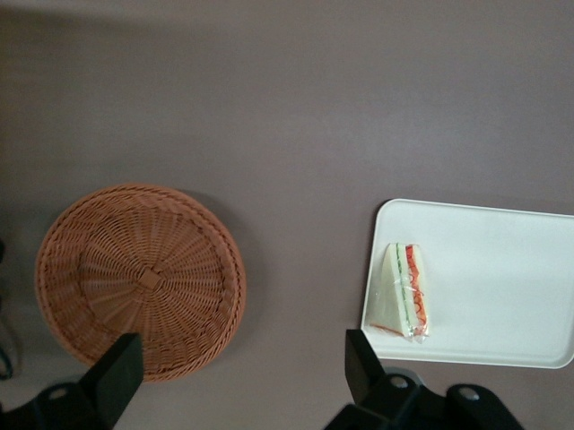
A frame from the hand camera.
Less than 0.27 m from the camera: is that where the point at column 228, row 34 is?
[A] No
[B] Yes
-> [A]
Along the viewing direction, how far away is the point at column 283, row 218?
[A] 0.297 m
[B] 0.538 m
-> [B]
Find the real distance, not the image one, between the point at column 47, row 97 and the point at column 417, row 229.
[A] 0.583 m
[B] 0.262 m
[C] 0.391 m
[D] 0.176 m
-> [A]
